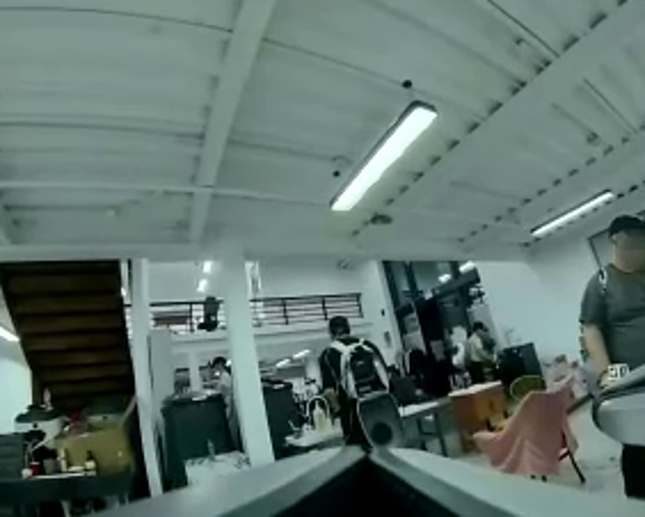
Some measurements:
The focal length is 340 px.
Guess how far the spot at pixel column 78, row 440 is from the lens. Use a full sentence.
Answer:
Along the camera's viewing axis, the spot at pixel column 78, row 440 is 7.0 ft out.
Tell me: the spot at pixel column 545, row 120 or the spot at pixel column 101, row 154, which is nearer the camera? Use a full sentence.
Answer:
In the depth comparison of the spot at pixel column 545, row 120 and the spot at pixel column 101, row 154, the closer one is the spot at pixel column 101, row 154.
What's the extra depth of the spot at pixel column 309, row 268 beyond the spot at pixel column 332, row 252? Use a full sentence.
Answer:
The depth of the spot at pixel column 309, row 268 exceeds that of the spot at pixel column 332, row 252 by 5.3 ft.
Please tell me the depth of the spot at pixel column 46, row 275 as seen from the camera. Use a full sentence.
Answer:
From the lens, the spot at pixel column 46, row 275 is about 9.9 ft away.
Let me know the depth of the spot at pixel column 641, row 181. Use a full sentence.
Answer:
The distance between the lens and the spot at pixel column 641, row 181 is 12.2 ft.
